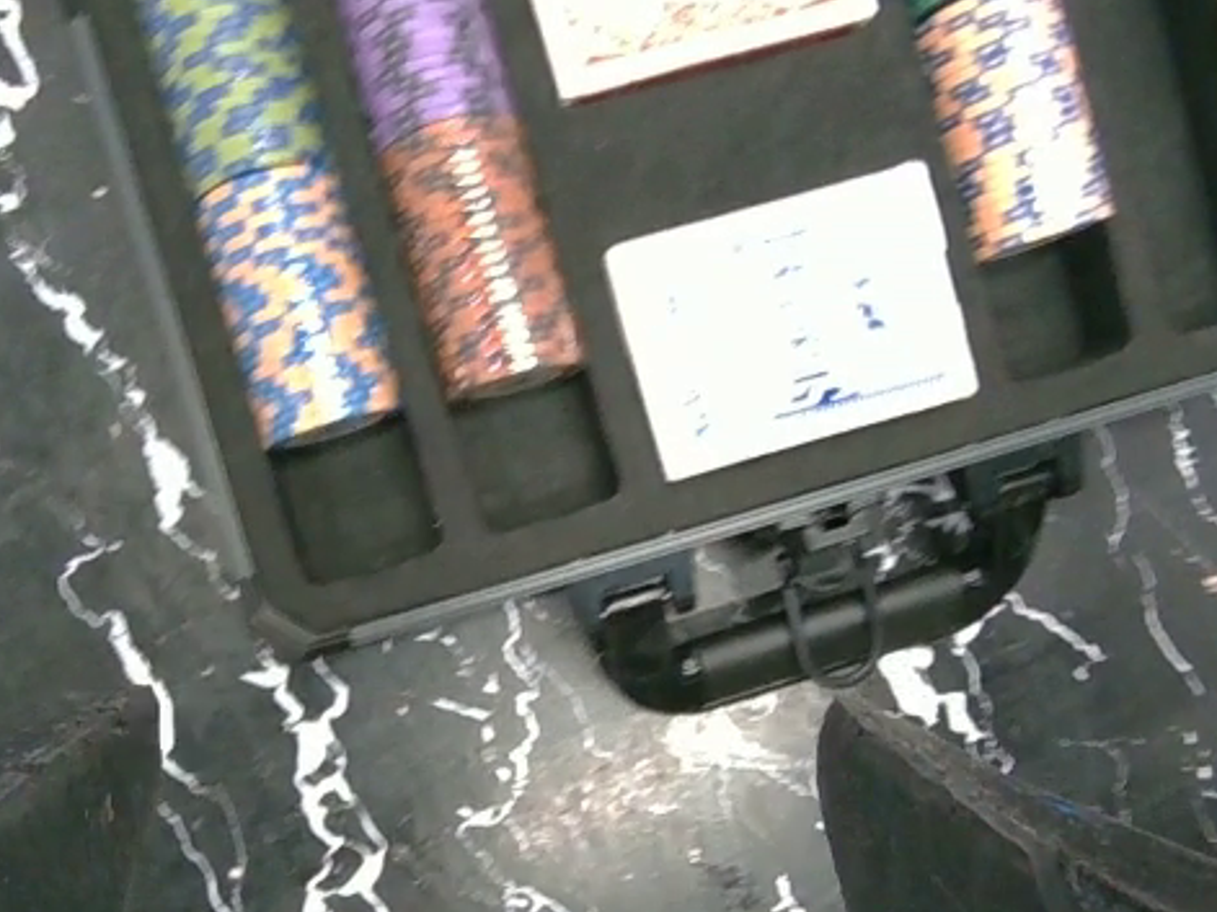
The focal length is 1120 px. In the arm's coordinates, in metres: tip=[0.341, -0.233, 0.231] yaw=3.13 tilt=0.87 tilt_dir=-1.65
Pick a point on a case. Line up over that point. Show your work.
Case: pixel (487, 502)
Going straight down, the gripper lands at: (440, 631)
Offset right in the image ≈ 0.013 m
Offset up in the image ≈ 0.039 m
Image right, in the arm's axes = (cos(yaw), sin(yaw)) = (cos(3.13), sin(3.13)) = (-1.000, 0.012)
Image up, in the arm's axes = (-sin(yaw), cos(yaw)) = (-0.012, -1.000)
Move = offset right · image right + offset up · image up = 0.013 · (-1.000, 0.012) + 0.039 · (-0.012, -1.000) = (-0.013, -0.039) m
Target = tip + move = (0.341, -0.233) + (-0.013, -0.039) = (0.328, -0.272) m
Length of the move = √((-0.013)² + (-0.039)²) = 0.041 m
Lined up before moving (within 0.02 m)? 0.041 ≥ 0.02, so no
